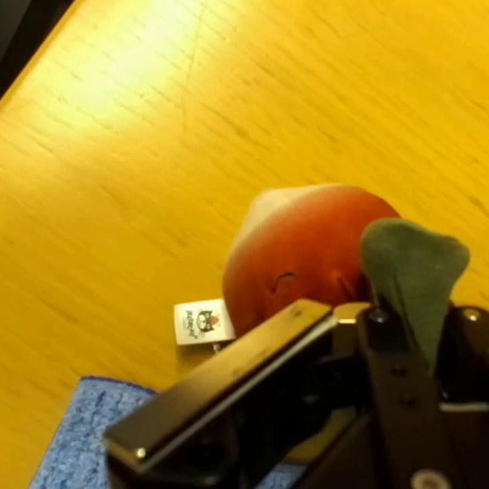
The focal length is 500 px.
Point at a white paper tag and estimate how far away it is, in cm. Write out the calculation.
Position in the image: (205, 322)
Edge pixels: (200, 300), (206, 343)
Apparent span = √((206 - 200)² + (343 - 300)²) = 43 px
True span ≈ 2.0 cm
Depth = focal length · true span / apparent span = 500 · 2.0 / 43 = 23.3 cm
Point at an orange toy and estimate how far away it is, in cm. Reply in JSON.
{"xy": [314, 251], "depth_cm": 16.0}
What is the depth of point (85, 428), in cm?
20.1
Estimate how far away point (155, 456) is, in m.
0.08
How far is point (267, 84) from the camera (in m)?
0.24
